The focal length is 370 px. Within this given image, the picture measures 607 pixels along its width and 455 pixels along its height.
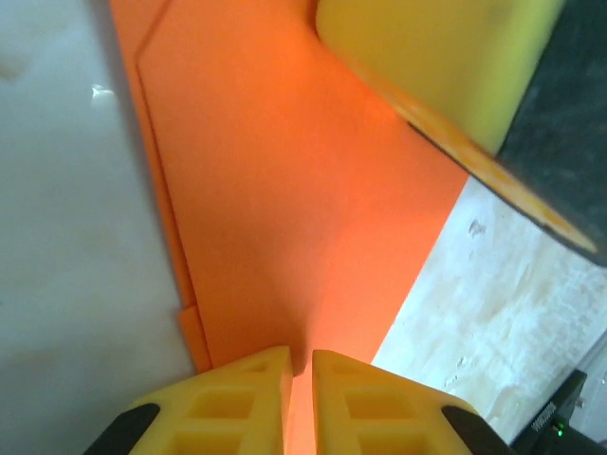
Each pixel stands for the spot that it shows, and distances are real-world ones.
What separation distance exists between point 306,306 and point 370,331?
32 mm

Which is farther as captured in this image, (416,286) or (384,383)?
(416,286)

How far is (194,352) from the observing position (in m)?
0.076

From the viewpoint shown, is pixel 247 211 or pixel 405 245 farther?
pixel 405 245

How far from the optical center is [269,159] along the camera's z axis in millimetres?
72

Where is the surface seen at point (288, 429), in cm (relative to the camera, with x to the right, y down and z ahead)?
(-0.2, 5.6, 10.4)

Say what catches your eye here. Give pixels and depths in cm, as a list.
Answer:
- paper [285, 190]: 7.7 cm

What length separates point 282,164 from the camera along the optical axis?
2.92 inches

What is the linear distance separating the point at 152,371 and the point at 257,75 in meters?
0.058

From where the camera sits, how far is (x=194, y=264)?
6.9 cm

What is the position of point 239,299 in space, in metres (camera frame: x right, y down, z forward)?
(-0.012, 0.014, 0.078)

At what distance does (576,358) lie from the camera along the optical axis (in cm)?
37.0

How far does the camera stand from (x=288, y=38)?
6.6cm

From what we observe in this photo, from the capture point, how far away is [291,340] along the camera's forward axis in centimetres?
9.3

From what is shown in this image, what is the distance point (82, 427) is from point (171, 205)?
0.043m

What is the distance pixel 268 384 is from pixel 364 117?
0.197 feet

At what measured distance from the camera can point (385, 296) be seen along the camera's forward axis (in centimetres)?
11.3

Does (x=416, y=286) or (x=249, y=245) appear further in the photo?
(x=416, y=286)
